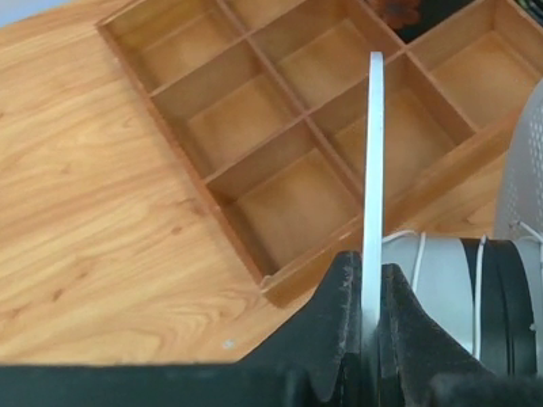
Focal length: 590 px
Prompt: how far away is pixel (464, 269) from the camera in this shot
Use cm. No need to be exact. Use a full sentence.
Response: Pixel (464, 269) lies at roughly 17cm from the camera.

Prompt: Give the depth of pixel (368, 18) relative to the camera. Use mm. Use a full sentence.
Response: Relative to the camera, pixel (368, 18) sits at a depth of 425mm.

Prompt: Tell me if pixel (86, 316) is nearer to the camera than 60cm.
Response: Yes

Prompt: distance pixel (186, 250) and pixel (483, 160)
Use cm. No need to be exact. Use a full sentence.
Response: A straight line from pixel (186, 250) to pixel (483, 160) would be 22cm long.

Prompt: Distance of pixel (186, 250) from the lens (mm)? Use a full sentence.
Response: The camera sees pixel (186, 250) at a depth of 442mm.

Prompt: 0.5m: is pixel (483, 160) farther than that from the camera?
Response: No

